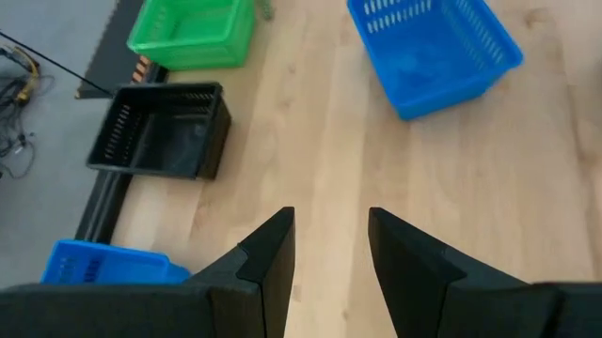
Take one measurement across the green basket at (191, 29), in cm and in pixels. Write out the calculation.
Actual size ≈ 15.8 cm
Opposite edges: (131, 35), (251, 35)
Size in the image = 251 − 131 = 120 px
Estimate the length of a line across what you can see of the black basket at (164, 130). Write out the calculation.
Actual size ≈ 15.2 cm
Opposite edges: (103, 123), (227, 132)
Size in the image = √((227 − 103)² + (132 − 123)²) = 124 px
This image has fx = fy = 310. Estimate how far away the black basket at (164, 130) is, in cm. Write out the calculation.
Distance = focal length × actual size / size in the image = 310 × 15.2 / 124 = 38.0 cm
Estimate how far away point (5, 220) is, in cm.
164.9
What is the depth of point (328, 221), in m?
0.31
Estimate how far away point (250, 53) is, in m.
0.42
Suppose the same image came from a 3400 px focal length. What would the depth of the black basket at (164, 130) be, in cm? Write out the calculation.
Distance = focal length × actual size / size in the image = 3400 × 15.2 / 124 = 416.8 cm
